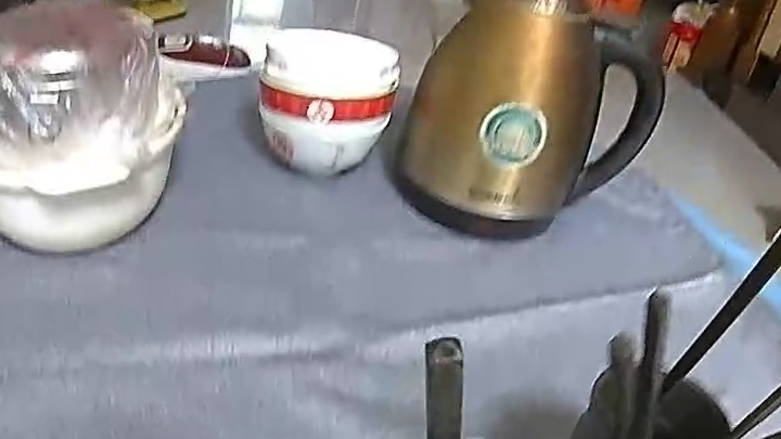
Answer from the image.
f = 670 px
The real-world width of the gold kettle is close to 21.9 cm.
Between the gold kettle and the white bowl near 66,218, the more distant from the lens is the gold kettle.
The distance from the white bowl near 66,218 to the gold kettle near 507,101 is 33.3 cm.
